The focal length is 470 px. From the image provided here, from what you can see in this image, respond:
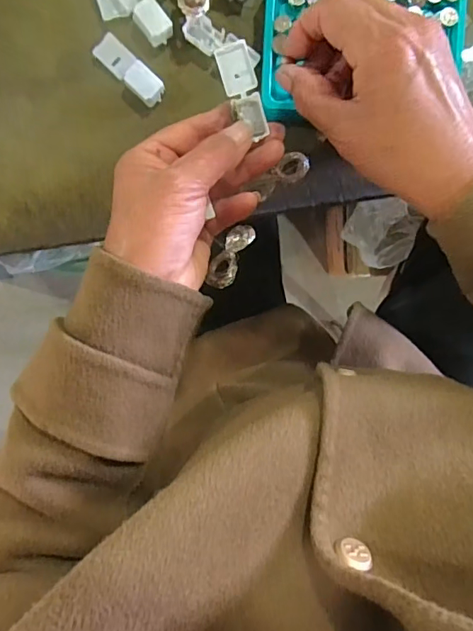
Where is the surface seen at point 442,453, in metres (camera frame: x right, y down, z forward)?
(0.105, 0.070, 0.237)

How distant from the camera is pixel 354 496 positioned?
223mm

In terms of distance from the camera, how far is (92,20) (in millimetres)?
326

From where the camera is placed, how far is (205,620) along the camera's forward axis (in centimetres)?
17.8

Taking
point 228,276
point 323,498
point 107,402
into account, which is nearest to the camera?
point 323,498

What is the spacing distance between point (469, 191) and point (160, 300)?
16.8 cm

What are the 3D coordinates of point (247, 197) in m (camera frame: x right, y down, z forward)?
(0.006, -0.068, 0.269)

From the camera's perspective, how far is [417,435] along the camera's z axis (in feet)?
0.795

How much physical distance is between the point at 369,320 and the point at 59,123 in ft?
0.982

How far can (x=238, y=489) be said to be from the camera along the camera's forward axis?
0.206 m

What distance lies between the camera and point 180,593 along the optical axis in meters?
0.177

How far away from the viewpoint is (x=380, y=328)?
41.7 centimetres

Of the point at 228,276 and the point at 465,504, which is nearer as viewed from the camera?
the point at 465,504

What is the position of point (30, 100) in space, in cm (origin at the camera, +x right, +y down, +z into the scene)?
(-14.6, -15.2, 33.2)

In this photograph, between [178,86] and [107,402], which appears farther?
[178,86]

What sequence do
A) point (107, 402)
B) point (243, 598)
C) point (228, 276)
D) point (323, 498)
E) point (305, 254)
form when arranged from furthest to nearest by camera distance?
point (305, 254) > point (228, 276) > point (107, 402) > point (323, 498) > point (243, 598)

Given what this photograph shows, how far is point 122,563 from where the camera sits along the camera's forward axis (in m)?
0.174

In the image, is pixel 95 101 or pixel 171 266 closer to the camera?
pixel 171 266

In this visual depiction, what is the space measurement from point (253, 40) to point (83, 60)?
0.396ft

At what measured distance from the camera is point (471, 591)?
0.586 ft

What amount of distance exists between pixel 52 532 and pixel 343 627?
0.526 ft

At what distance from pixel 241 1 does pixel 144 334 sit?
0.244 meters

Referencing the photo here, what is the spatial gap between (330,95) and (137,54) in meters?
0.157
